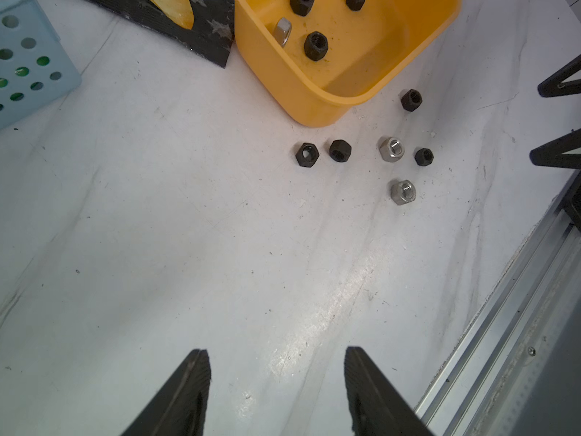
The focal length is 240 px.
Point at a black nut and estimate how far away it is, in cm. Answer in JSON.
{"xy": [315, 41], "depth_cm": 27.5}
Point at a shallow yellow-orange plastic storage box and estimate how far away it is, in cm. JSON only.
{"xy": [378, 37], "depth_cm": 30.7}
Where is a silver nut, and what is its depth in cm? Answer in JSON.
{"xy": [402, 193], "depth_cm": 27.3}
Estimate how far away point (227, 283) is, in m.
0.221
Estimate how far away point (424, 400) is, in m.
0.257
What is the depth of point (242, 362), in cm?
21.5
